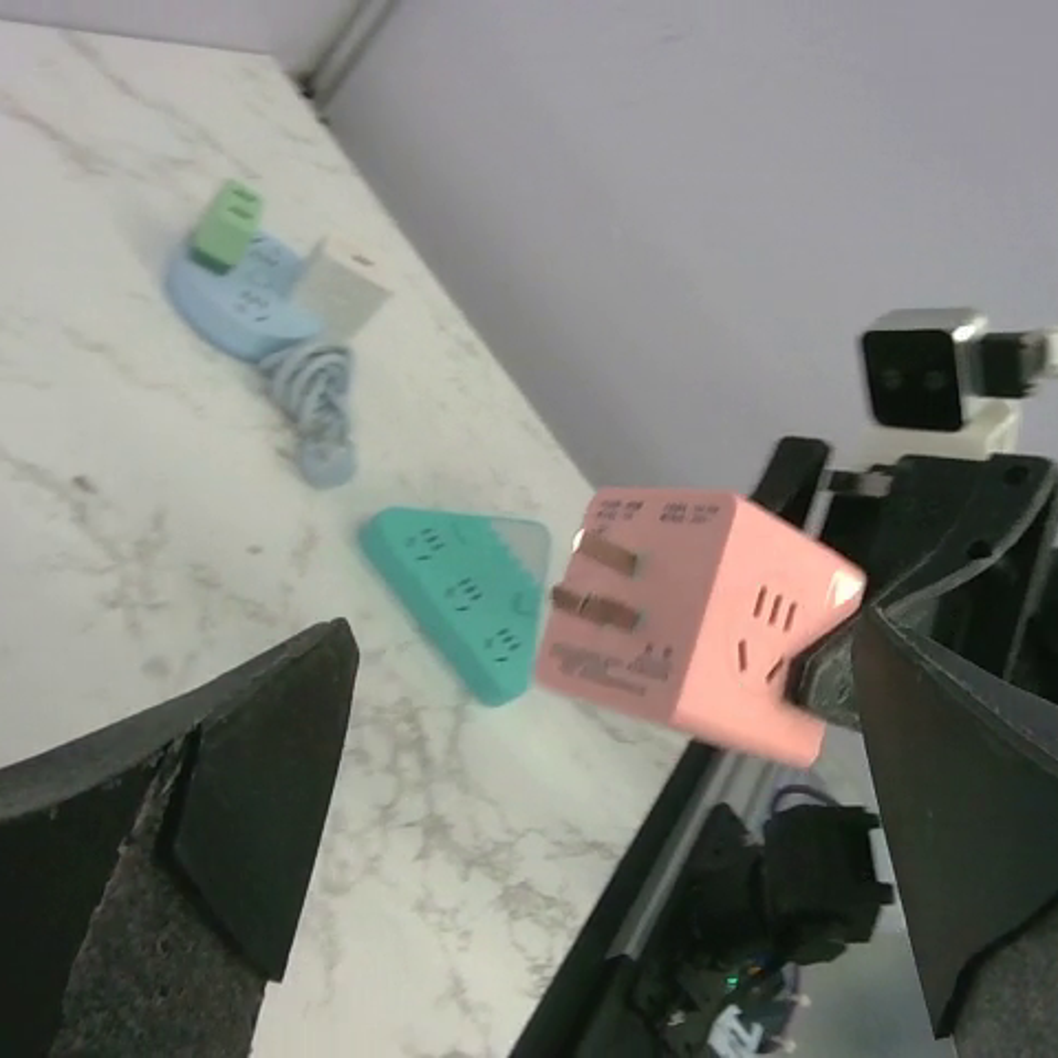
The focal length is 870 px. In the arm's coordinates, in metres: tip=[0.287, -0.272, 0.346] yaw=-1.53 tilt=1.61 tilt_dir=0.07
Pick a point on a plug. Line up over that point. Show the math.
Plug: pixel (693, 594)
Spot straight below the gripper: (35, 1020)
Gap right in the image ≈ 0.045 m
Gap up in the image ≈ 0.043 m
Image right, in the arm's axes = (cos(yaw), sin(yaw)) = (cos(-1.53), sin(-1.53)) = (0.041, -0.999)
Image up, in the arm's axes = (-sin(yaw), cos(yaw)) = (0.999, 0.041)
Move = gap right · image right + gap up · image up = 0.045 · (0.041, -0.999) + 0.043 · (0.999, 0.041) = (0.045, -0.043) m
New position = tip + move = (0.287, -0.272) + (0.045, -0.043) = (0.332, -0.315) m
Length of the move = √(0.045² + (-0.043)²) = 0.062 m
Lined up before the move (within 0.02 m)? 0.062 ≥ 0.02, so no
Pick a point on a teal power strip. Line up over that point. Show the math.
Teal power strip: pixel (468, 574)
Spot straight below the gripper: (35, 1020)
Gap right in the image ≈ 0.144 m
Gap up in the image ≈ 0.283 m
Image right, in the arm's axes = (cos(yaw), sin(yaw)) = (cos(-1.53), sin(-1.53)) = (0.041, -0.999)
Image up, in the arm's axes = (-sin(yaw), cos(yaw)) = (0.999, 0.041)
Move = gap right · image right + gap up · image up = 0.144 · (0.041, -0.999) + 0.283 · (0.999, 0.041) = (0.289, -0.132) m
New position = tip + move = (0.287, -0.272) + (0.289, -0.132) = (0.576, -0.404) m
Length of the move = √(0.289² + (-0.132)²) = 0.318 m
Lined up before the move (within 0.02 m)? 0.318 ≥ 0.02, so no
